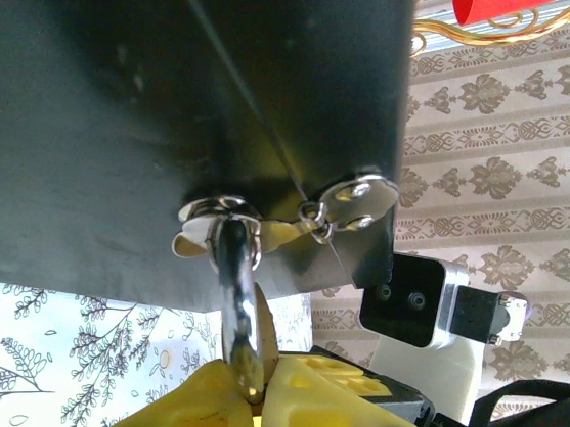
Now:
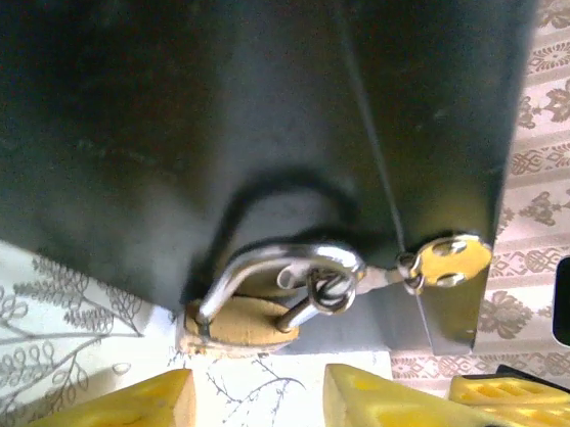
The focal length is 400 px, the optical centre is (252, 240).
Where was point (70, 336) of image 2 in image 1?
out of view
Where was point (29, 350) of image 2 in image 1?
out of view
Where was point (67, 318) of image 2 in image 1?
out of view
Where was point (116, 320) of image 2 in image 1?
[19, 379]
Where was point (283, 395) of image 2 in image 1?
out of view
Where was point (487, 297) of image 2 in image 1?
hidden
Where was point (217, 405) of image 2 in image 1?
out of view
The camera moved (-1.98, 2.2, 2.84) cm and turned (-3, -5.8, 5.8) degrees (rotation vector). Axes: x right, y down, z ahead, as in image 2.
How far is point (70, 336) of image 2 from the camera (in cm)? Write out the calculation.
Same point in image 1: out of view, so can't triangulate
Depth: about 8.8 cm
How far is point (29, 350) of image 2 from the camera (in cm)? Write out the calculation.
Same point in image 1: out of view, so can't triangulate
Depth: about 7.9 cm
